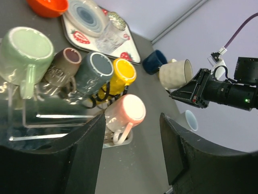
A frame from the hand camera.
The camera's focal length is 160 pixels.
Q1. Robot, is the cream mug at 176,74 under 0.7 metres from your finger tips? Return a boolean.
A1. True

